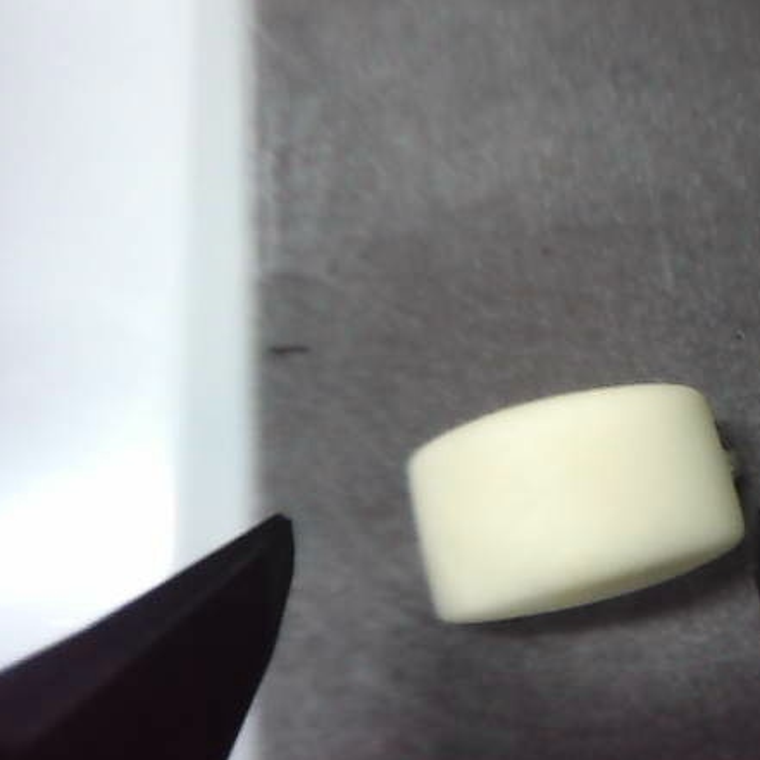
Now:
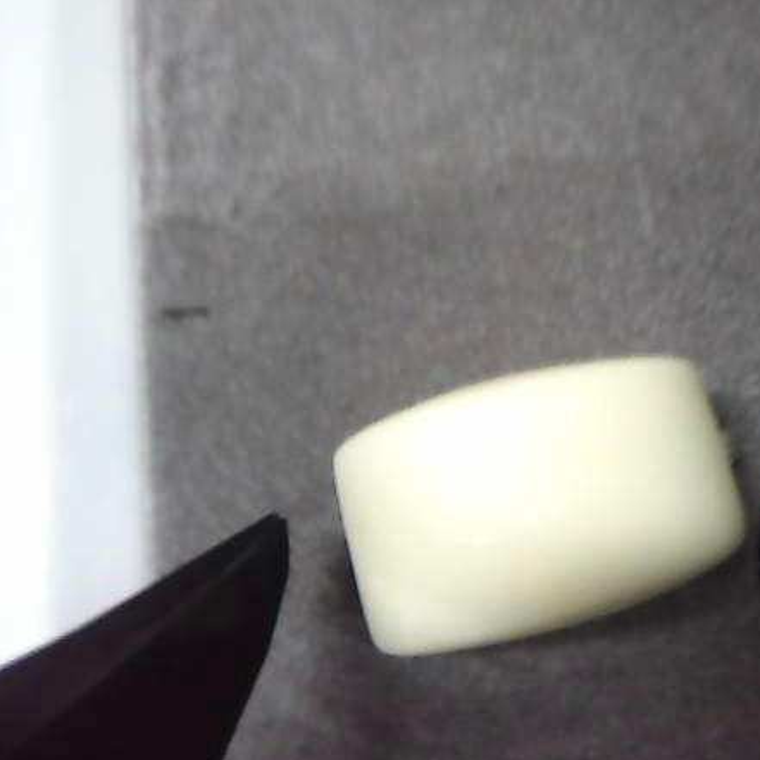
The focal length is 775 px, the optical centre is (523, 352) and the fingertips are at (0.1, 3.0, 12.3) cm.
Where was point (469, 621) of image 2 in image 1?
[509, 594]
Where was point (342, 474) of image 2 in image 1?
[410, 483]
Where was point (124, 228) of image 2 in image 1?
[241, 282]
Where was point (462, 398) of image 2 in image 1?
[503, 417]
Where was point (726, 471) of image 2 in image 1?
[727, 483]
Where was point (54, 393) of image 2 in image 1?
[182, 413]
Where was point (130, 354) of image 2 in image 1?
[242, 383]
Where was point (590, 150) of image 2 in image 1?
[621, 220]
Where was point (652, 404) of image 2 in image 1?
[660, 422]
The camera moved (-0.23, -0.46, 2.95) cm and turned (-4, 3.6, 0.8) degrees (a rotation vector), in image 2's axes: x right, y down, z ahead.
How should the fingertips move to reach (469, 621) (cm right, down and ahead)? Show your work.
Match in image 1: (509, 594)
Lens distortion: small
Without the rotation = (509, 594) rotated by (4, -3.6, -0.8) degrees = (464, 537)
Disparity in y = 537 - 621 = -84 px
Pixels from centre = 537 - 352 = 185 px
Depth = (focal length * move down - pixels from centre * move ahead) / disparity = (775 * (-0.46) - 185 * 2.95) / (-84) = (-356.5 - 545.75) / (-84) = -902.25 / (-84) = 10.7 cm
Right of the camera = (x - centre x) * depth / focal length = (469 - 523) * 10.7 / 775 = -0.7 cm
Down from the camera = (y - centre y) * depth / focal length = (621 - 352) * 10.7 / 775 = 3.7 cm
Offset = (right, down, depth) - fingertips = (-0.7, 3.7, 10.7) - (0.1, 3.0, 12.3) = (-0.8, 0.7, -1.6) cm
If I closed now, would that point be between the fingertips? yes
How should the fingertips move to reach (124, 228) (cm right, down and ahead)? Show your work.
Match in image 1: (241, 282)
Lens distortion: small
Without the rotation = (241, 282) rotated by (4, -3.6, -0.8) degrees = (180, 229)
Disparity in x = 180 - 124 = 56 px
Pixels from centre = 180 - 523 = -343 px
Depth = (focal length * move right - pixels from centre * move ahead) / disparity = (775 * (-0.23) - (-343) * 2.95) / 56 = (-178.25 - (-1011.85)) / 56 = 833.6 / 56 = 14.9 cm
Right of the camera = (x - centre x) * depth / focal length = (124 - 523) * 14.9 / 775 = -7.7 cm
Down from the camera = (y - centre y) * depth / focal length = (228 - 352) * 14.9 / 775 = -2.4 cm
Offset = (right, down, depth) - fingertips = (-7.7, -2.4, 14.9) - (0.1, 3.0, 12.3) = (-7.8, -5.4, 2.6) cm
If I closed now, would that point be between the fingertips? no
